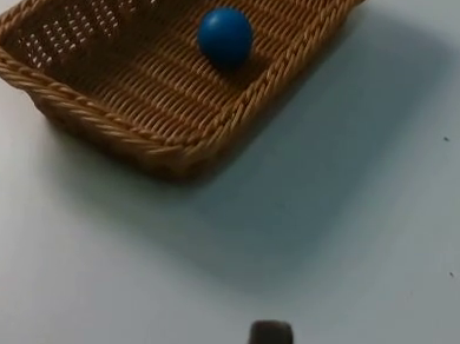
object width the blue ball (centimeters): 4
